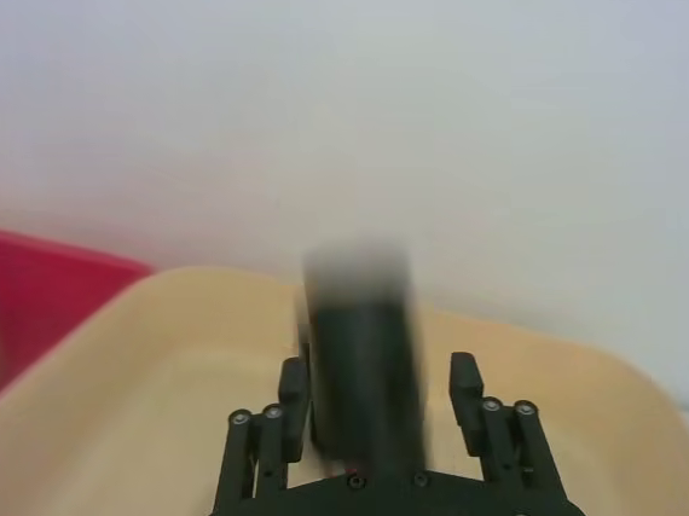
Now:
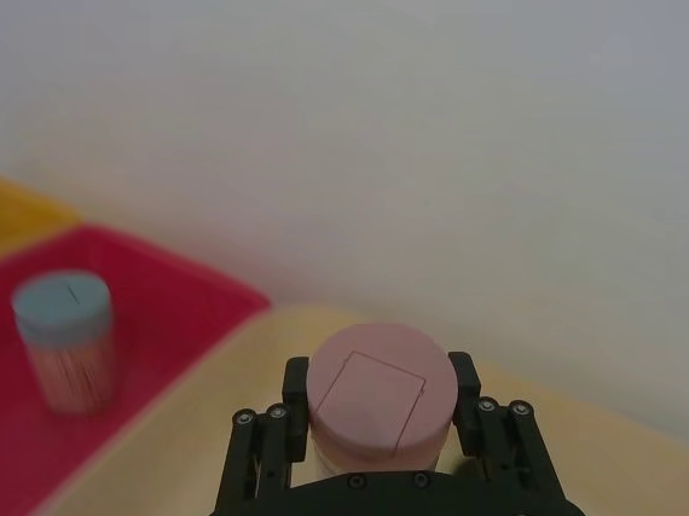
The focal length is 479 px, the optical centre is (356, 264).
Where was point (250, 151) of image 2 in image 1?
[120, 129]
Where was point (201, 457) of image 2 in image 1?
[105, 412]
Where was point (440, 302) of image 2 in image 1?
[319, 248]
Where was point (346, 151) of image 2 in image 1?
[211, 118]
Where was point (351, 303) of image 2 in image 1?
[240, 264]
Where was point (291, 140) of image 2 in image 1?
[158, 114]
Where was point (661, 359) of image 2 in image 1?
[504, 265]
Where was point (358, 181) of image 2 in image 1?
[227, 145]
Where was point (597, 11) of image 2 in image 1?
out of view
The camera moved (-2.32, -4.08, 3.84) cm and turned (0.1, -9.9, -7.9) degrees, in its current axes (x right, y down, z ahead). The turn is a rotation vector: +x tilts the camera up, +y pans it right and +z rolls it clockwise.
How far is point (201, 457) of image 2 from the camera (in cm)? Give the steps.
Same point in image 1: (105, 412)
Lens distortion: small
With the camera's turn undone = (105, 412) rotated by (-0.1, 9.9, 7.9) degrees = (186, 374)
Disparity in y = 374 − 457 = -83 px
Pixels from centre = 374 − 264 = 110 px
Depth = (focal length × move down − pixels from centre × move ahead) ÷ disparity = (479 × (-4.08) − 110 × 3.84) ÷ (-83) = (-1954.32 − 422.4) ÷ (-83) = -2376.72 ÷ (-83) = 28.6 cm
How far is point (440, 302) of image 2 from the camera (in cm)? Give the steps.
Same point in image 1: (319, 248)
Lens distortion: small
With the camera's turn undone = (319, 248) rotated by (-0.1, 9.9, 7.9) degrees = (404, 250)
Disparity in y = 250 − 302 = -52 px
Pixels from centre = 250 − 264 = -14 px
Depth = (focal length × move down − pixels from centre × move ahead) ÷ disparity = (479 × (-4.08) − (-14) × 3.84) ÷ (-52) = (-1954.32 − (-53.76)) ÷ (-52) = -1900.56 ÷ (-52) = 36.5 cm
